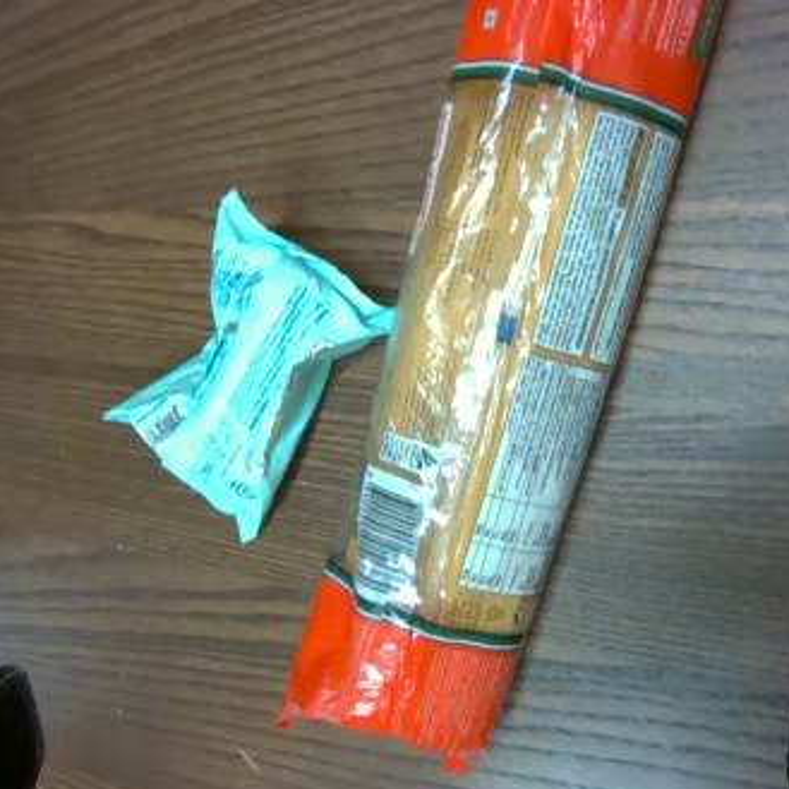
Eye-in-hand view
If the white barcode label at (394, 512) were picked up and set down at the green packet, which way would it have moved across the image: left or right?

Left

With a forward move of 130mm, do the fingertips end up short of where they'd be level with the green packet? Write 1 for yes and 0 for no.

1

